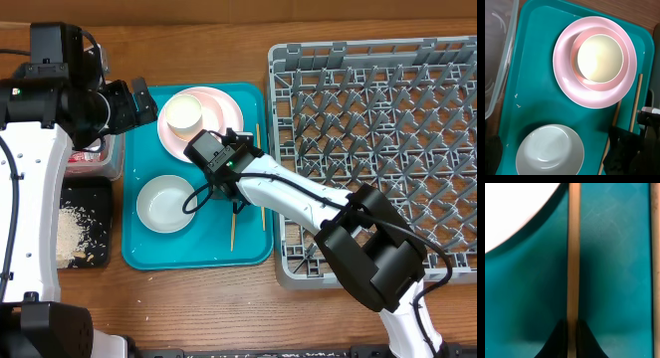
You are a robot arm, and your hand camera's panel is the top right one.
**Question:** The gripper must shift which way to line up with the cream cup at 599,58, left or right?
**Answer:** Should be right.

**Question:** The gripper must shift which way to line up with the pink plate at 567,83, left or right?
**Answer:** Should be left.

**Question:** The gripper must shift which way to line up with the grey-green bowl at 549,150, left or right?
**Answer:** Should be left.

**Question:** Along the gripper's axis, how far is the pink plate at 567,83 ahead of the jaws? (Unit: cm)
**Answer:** That'd be 21.9 cm.

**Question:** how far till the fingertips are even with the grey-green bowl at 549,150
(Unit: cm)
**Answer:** Around 15.9 cm to go.

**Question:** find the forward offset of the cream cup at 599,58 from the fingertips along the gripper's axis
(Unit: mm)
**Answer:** 186 mm in the pointing direction.

